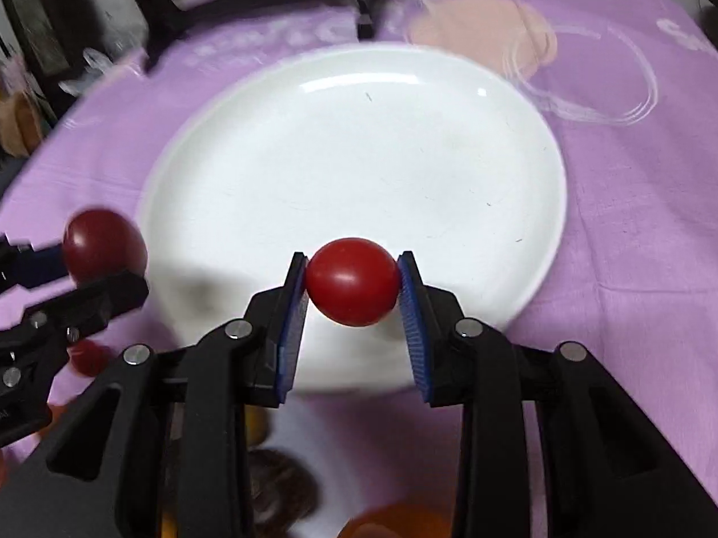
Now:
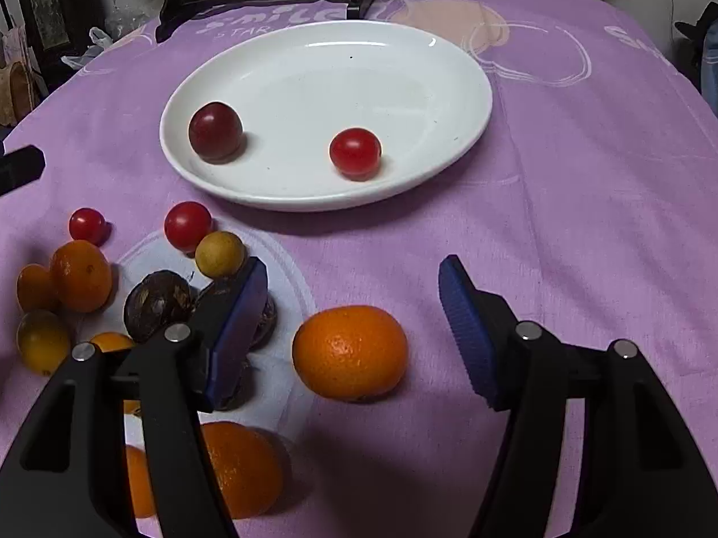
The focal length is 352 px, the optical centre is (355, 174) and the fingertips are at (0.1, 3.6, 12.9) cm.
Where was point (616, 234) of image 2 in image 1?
[694, 354]
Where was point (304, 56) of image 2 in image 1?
[312, 100]
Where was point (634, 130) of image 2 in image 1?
[712, 183]
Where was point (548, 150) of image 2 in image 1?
[626, 234]
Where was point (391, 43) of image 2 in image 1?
[420, 78]
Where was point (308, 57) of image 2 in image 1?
[318, 101]
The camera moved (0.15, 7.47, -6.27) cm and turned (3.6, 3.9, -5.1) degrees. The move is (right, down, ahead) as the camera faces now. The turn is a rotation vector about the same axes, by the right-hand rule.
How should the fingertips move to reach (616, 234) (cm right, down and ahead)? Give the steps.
Same point in image 1: (694, 354)
Lens distortion: too large to triangulate
Depth by eye ~ 16.4 cm
Right of the camera ~ 15.5 cm
Down from the camera ~ 3.6 cm
Offset = (right, down, depth) - fingertips = (15.5, 3.6, 16.4) - (0.1, 3.6, 12.9) = (15.4, 0.0, 3.5) cm
If I closed now, would that point be between the fingertips? no
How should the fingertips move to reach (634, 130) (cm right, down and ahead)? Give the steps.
Same point in image 1: (712, 183)
Lens distortion: too large to triangulate
Depth by eye ~ 22.5 cm
Right of the camera ~ 23.4 cm
Down from the camera ~ -3.7 cm
Offset = (right, down, depth) - fingertips = (23.4, -3.7, 22.5) - (0.1, 3.6, 12.9) = (23.3, -7.3, 9.6) cm
If I closed now, would that point be between the fingertips? no
